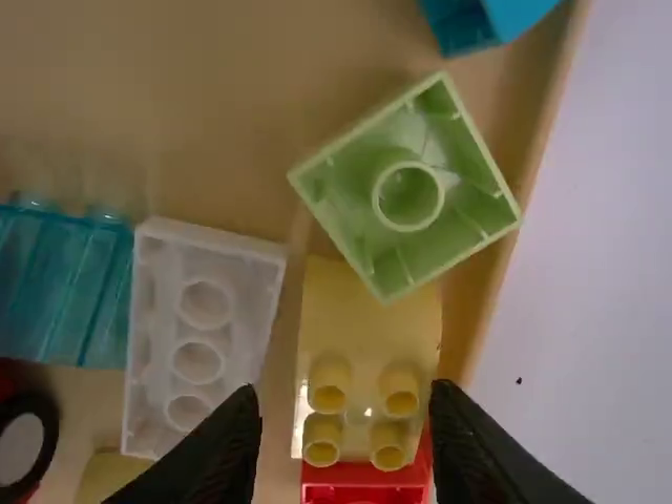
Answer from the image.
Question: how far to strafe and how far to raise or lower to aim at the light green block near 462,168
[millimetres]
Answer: right by 22 millimeters, then up by 53 millimeters

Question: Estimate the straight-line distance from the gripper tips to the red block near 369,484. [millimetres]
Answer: 22 millimeters

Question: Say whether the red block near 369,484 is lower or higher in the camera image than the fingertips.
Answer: lower

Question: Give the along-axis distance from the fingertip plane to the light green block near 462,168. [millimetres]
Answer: 8 millimeters

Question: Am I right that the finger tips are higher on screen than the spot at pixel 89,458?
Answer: yes

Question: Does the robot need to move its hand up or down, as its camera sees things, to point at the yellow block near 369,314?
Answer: up

